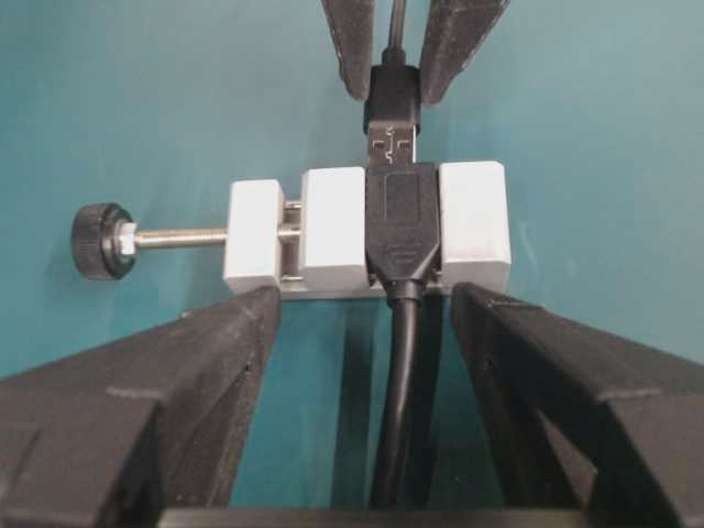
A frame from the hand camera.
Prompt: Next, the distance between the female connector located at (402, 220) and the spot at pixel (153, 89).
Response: about 101 millimetres

